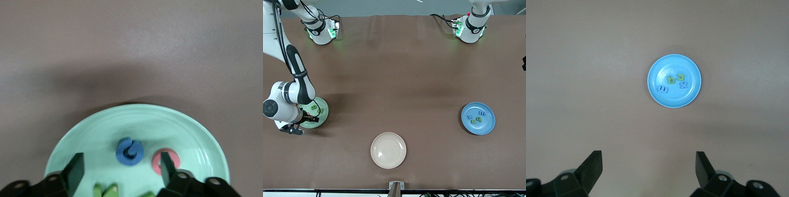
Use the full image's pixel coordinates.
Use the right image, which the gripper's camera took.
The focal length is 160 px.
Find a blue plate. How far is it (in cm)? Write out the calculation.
Pixel: (693, 66)
Edges: (647, 80), (701, 80)
Size in pixels = 701 - 647 = 54 px
Physical size ≈ 20.1 cm
Distance = focal length * physical size / size in pixels = 160 * 20.1 / 54 = 59.6 cm
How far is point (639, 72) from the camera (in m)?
0.621
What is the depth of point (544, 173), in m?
0.703
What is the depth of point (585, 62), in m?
0.630
